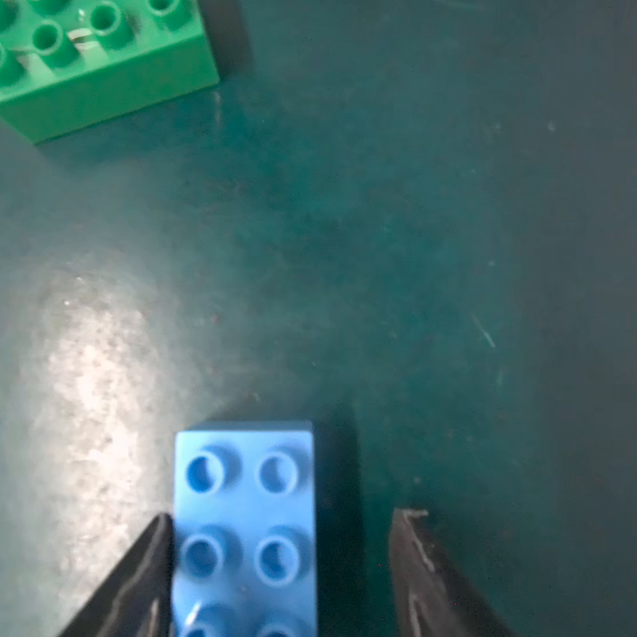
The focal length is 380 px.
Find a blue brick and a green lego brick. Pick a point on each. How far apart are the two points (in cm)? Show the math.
Blue brick: at (244, 466), depth ≈ 8.8 cm
Green lego brick: at (84, 51), depth ≈ 10.8 cm
Offset in the image plane ≈ 11.1 cm
Depth offset = 10.8 - 8.8 = 2.0 cm
Straight-line distance = sqrt(offset in the image plane^2 + depth offset^2) = sqrt(11.1^2 + 2.0^2) = 11.3 cm
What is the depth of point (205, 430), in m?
0.091
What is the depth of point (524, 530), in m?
0.103
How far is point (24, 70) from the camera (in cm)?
10.8
